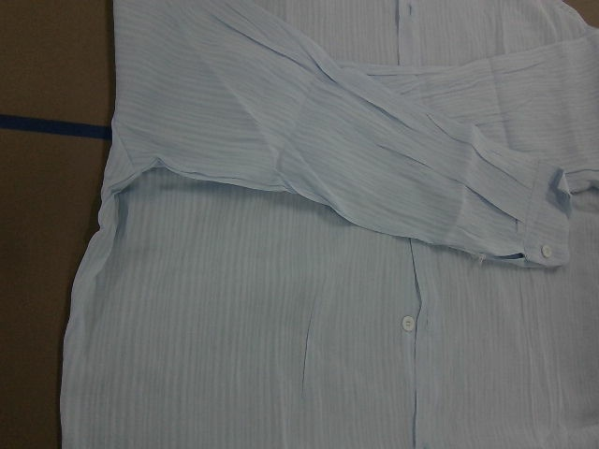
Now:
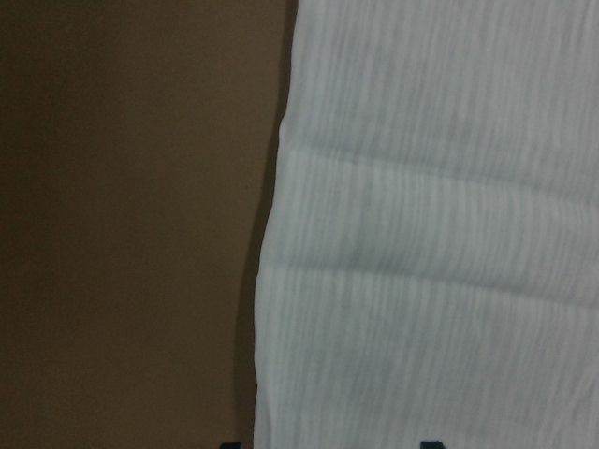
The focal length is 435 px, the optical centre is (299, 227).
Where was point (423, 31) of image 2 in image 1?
[142, 416]
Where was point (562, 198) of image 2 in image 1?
out of view
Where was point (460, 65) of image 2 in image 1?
[168, 428]
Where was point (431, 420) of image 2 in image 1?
out of view
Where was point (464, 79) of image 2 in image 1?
[172, 435]
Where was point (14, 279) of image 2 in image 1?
out of view
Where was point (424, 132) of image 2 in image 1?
out of view
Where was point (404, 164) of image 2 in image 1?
out of view
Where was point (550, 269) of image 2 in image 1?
out of view
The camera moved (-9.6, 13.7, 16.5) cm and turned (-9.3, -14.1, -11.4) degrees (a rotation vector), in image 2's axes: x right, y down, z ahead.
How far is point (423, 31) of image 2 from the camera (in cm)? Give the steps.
Same point in image 1: (142, 416)
Lens distortion: small
Corrected for the turn = (142, 416) rotated by (9.3, 14.1, 11.4) degrees = (236, 308)
Disparity in y = 308 − 31 = 277 px
Pixels from centre = 308 − 227 = 81 px
Depth = (focal length × move down − pixels from centre × move ahead) / disparity = (435 × 13.7 − 81 × 16.5) / 277 = (5959.5 − 1336.5) / 277 = 4623 / 277 = 16.7 cm
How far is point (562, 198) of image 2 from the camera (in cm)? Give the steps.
Same point in image 1: out of view, so can't triangulate
Depth by eye ≈ 17.4 cm
